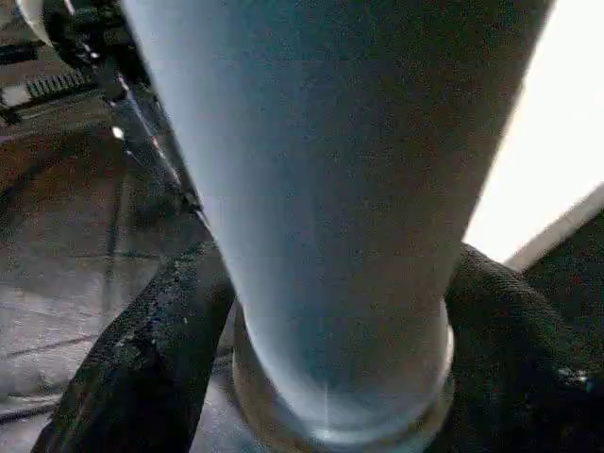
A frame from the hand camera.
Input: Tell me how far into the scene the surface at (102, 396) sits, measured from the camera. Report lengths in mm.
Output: Around 55 mm.
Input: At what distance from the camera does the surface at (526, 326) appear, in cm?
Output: Around 6.7 cm.
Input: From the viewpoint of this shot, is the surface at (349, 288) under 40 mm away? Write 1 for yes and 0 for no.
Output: 0
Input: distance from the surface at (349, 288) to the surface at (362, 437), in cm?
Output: Around 4.3 cm.
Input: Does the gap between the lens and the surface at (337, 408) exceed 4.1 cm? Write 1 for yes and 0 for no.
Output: 1
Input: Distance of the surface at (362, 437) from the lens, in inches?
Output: Around 3.2 in.
